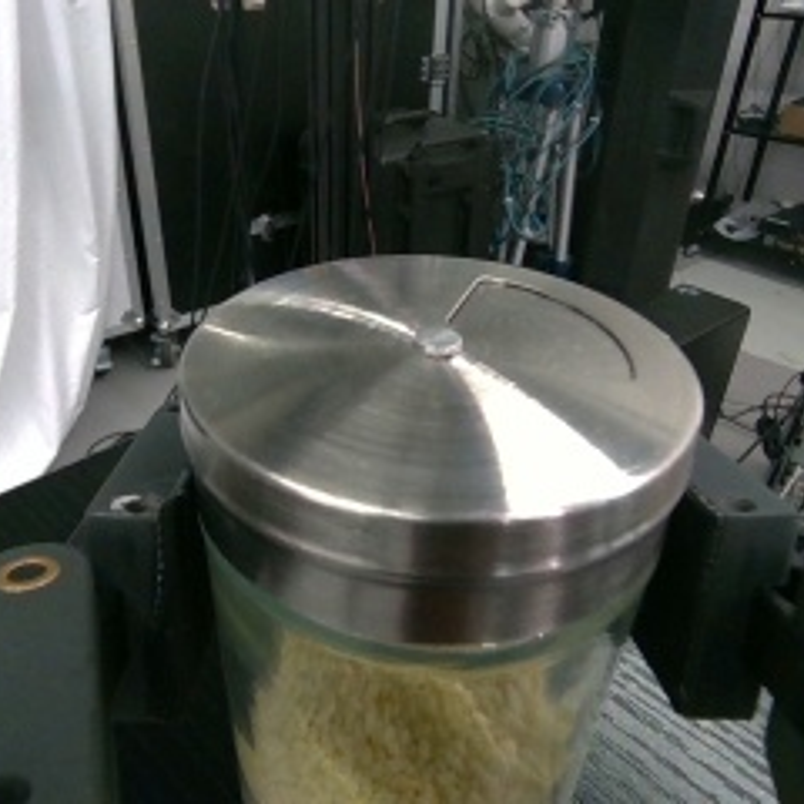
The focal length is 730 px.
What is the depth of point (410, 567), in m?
0.062
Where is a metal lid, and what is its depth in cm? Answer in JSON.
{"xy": [440, 423], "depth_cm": 7.0}
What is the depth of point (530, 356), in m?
0.081
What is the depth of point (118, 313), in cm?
184.1
